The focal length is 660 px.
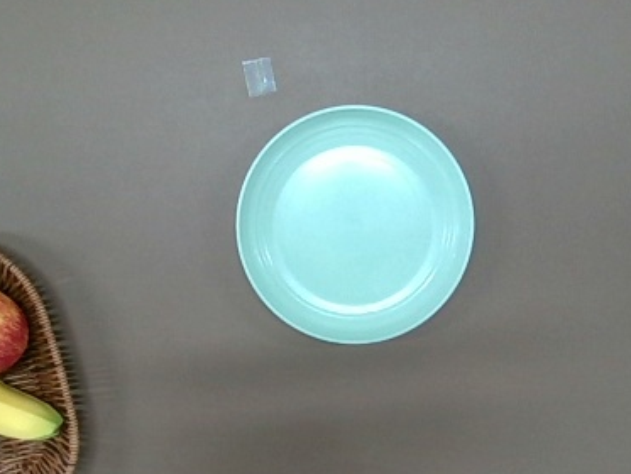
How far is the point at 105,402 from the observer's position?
58.5cm

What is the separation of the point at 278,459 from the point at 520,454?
0.218 meters

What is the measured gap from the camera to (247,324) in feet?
1.895

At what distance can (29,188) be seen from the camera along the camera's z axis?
575 millimetres

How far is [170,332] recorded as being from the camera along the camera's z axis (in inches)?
22.81

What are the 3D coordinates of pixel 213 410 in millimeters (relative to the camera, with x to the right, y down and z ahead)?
(-92, 157, 583)

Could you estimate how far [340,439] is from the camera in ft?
1.908

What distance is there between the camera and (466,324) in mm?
573

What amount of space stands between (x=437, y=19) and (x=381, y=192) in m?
0.150

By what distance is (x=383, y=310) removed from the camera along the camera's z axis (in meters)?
0.562

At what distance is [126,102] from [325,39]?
17.9cm

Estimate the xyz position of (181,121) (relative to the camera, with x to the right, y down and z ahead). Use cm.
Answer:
(-11.5, -9.9, 56.9)

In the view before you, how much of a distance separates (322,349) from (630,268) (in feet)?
0.905

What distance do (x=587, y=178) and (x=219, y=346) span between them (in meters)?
0.350

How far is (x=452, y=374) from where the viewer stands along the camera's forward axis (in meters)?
0.576

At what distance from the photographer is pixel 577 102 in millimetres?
561

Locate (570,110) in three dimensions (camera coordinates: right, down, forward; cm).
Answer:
(21.5, -10.5, 56.2)

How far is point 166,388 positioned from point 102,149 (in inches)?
8.60
